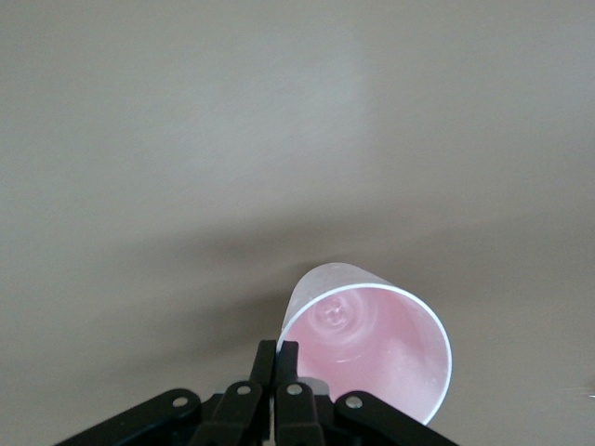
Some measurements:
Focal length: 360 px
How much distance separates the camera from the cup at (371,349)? approximately 22.3 cm
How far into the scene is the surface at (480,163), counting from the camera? approximately 29.4 cm
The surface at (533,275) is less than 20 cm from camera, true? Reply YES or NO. NO
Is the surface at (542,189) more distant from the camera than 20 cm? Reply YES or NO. YES
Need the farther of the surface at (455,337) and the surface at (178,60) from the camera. the surface at (455,337)
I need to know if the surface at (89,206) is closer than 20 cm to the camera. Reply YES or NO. NO
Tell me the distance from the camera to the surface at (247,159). approximately 27.8 cm
